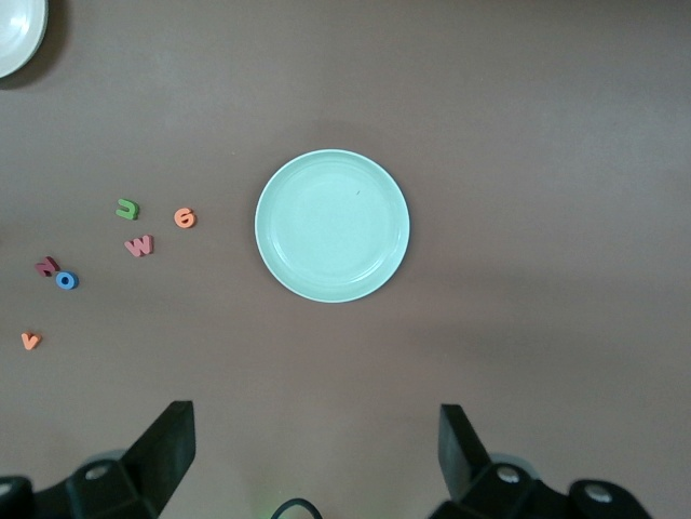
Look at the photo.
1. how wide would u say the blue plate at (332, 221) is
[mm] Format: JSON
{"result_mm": 198}
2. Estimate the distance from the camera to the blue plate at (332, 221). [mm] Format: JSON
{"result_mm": 556}
